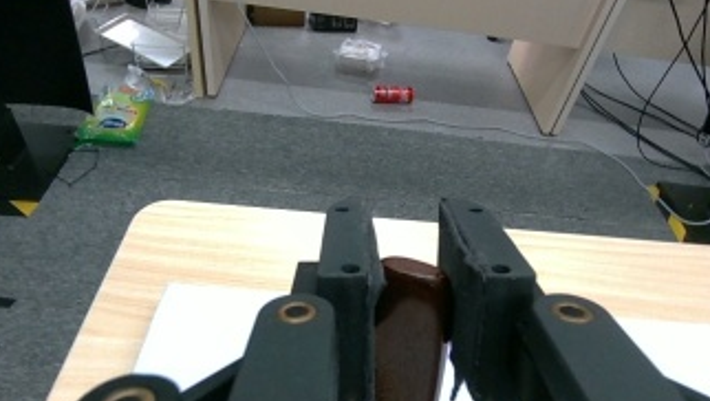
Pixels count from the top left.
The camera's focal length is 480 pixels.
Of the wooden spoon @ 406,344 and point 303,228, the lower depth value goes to the wooden spoon @ 406,344.
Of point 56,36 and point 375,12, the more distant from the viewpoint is point 375,12.
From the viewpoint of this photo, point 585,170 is 1.57 meters away.
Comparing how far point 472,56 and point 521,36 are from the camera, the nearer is point 521,36.
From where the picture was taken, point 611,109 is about 1.90 meters away.
